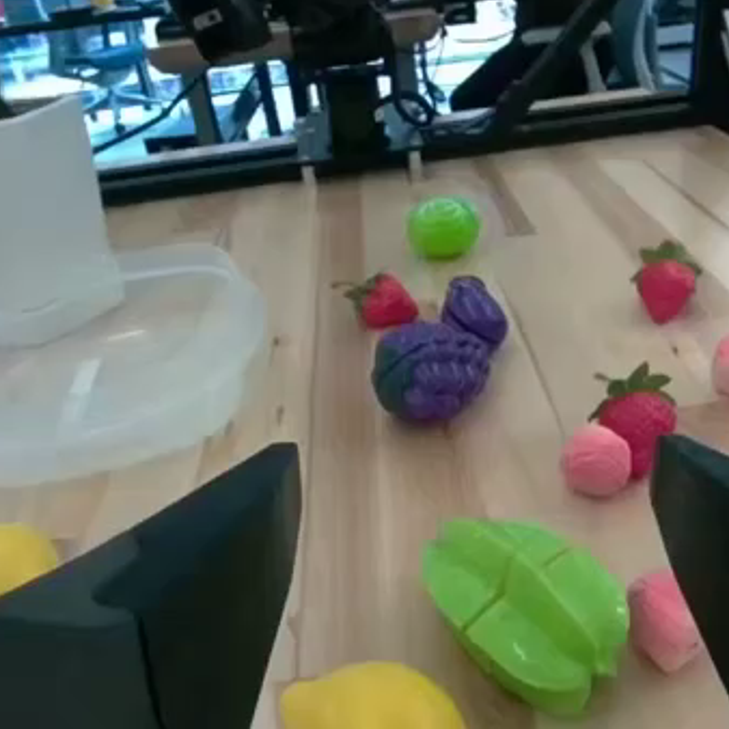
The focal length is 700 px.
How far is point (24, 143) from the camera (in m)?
0.427
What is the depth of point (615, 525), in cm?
28.0
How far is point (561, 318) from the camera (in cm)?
42.2
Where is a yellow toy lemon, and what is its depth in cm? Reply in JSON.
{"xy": [374, 695], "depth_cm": 19.0}
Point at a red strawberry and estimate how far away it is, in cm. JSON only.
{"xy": [639, 415], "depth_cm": 29.8}
